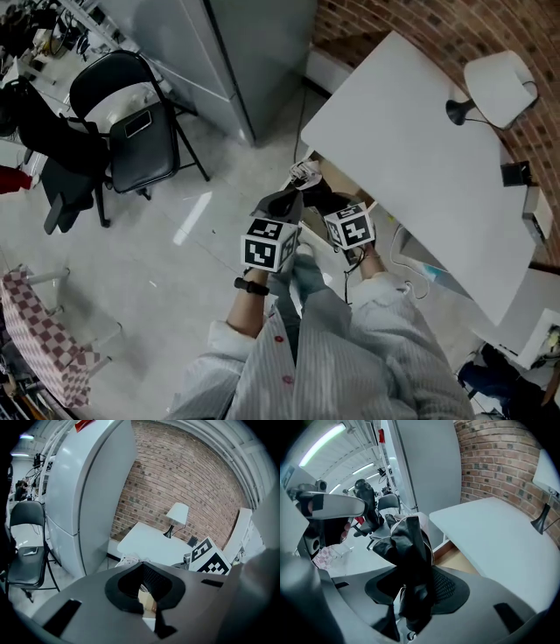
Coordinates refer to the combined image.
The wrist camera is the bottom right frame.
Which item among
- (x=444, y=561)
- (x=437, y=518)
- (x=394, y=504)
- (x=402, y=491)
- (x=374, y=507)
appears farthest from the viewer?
(x=374, y=507)

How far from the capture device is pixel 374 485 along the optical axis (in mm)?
3553

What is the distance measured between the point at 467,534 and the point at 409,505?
0.429 meters

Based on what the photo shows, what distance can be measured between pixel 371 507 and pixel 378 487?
444.7 centimetres

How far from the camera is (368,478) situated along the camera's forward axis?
10.097ft

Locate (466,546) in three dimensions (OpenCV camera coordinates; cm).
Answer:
(10.2, 3.0, 12.2)

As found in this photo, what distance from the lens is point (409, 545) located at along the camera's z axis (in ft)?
0.262

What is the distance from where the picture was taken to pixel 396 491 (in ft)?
2.653

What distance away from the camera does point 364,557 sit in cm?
112.2

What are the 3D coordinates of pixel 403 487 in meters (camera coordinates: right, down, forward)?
(-0.105, -0.320, 0.409)

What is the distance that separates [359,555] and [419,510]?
1.631 metres

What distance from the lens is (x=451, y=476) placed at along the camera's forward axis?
1.357 feet

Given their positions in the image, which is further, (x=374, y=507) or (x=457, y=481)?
(x=374, y=507)

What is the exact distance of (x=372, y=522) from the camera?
912 millimetres

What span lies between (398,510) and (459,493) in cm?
70.7

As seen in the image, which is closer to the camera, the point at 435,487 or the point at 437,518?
the point at 437,518

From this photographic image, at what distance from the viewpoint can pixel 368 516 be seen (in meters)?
0.860
